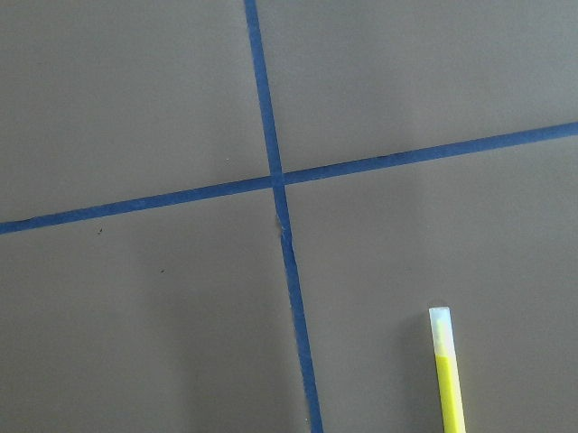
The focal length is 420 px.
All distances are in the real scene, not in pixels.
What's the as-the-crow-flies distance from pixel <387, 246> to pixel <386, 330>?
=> The real-world distance between pixel <387, 246> and pixel <386, 330> is approximately 6.8 cm.
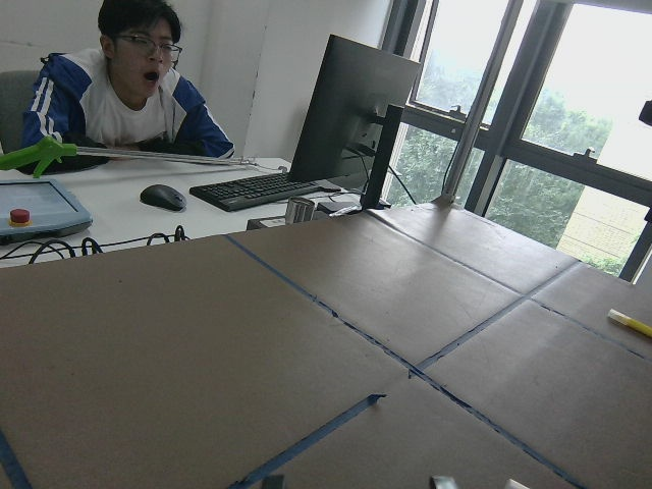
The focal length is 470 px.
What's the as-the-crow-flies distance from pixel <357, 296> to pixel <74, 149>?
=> The real-world distance between pixel <357, 296> and pixel <74, 149> is approximately 76.2 cm.
